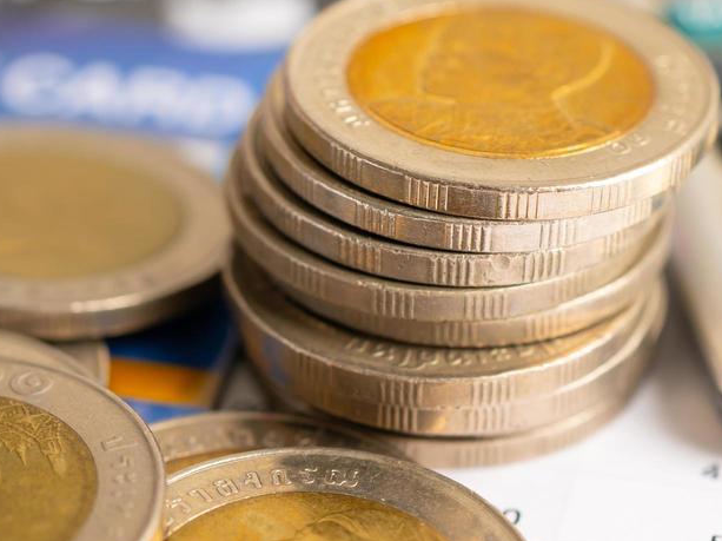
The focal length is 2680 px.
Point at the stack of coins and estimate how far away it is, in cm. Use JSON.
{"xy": [463, 215], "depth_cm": 15.6}
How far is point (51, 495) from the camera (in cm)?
15.1
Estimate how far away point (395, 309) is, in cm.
16.0
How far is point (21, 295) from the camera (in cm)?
17.1
